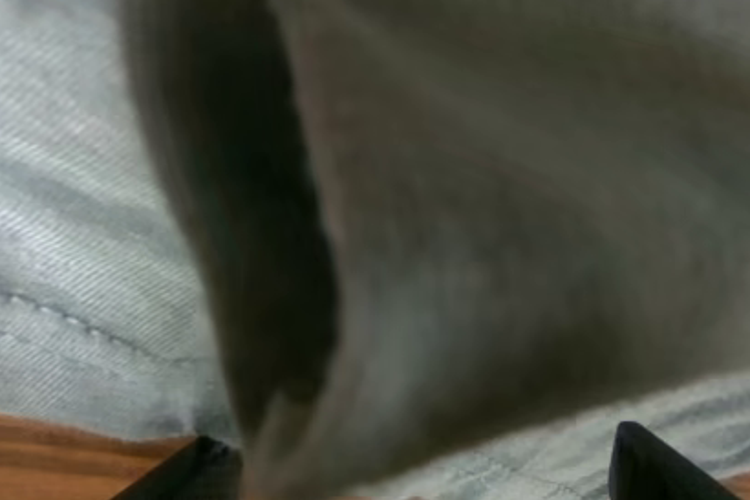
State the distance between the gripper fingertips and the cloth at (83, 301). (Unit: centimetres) 5.4 centimeters
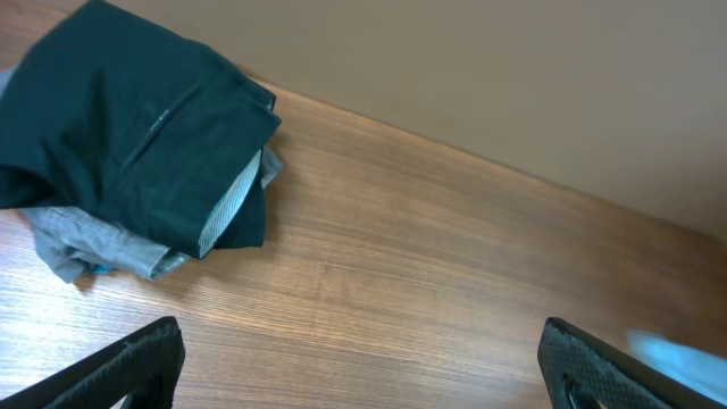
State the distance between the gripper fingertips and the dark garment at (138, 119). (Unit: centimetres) 37.3 centimeters
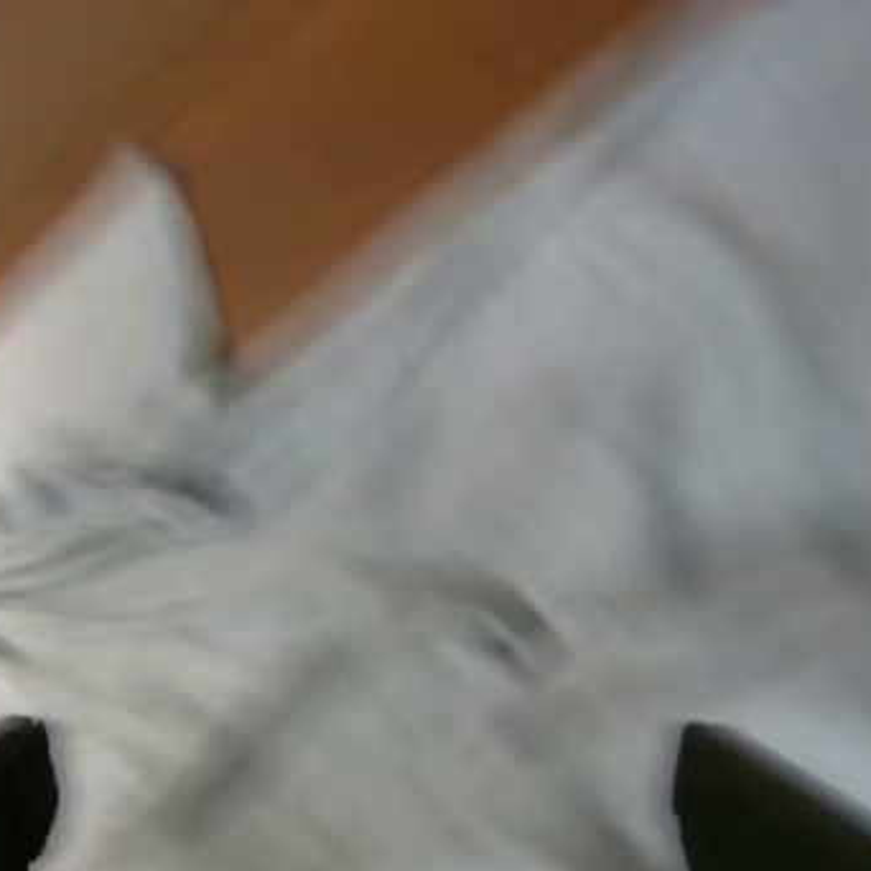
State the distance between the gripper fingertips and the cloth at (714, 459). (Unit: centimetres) 14.5 centimeters
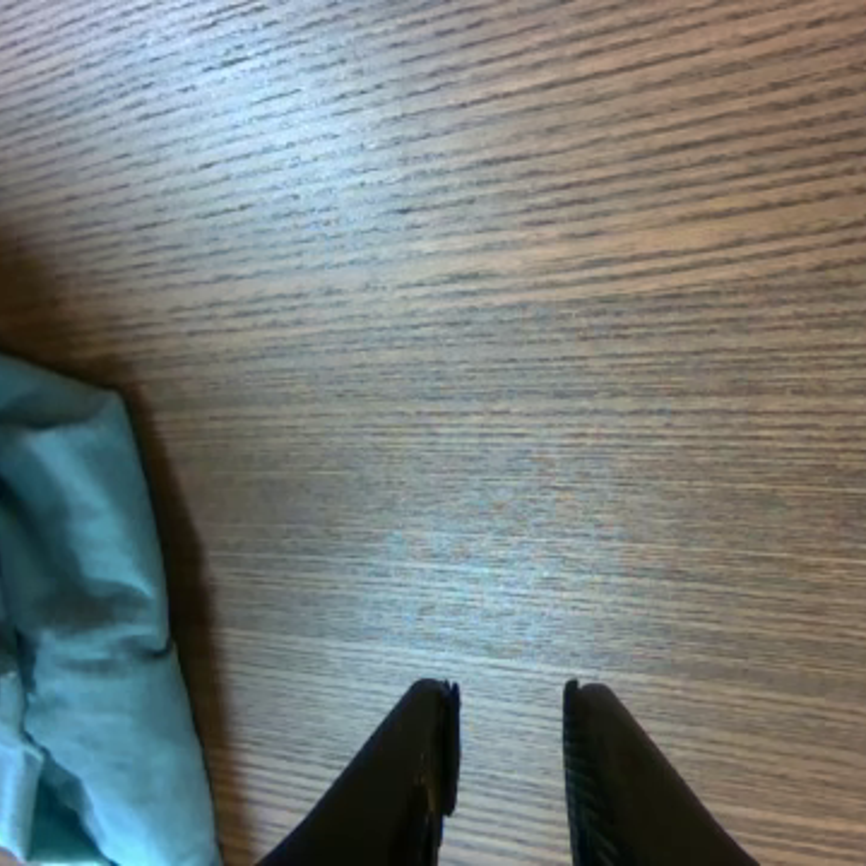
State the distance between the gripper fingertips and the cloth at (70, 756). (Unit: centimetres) 18.7 centimeters
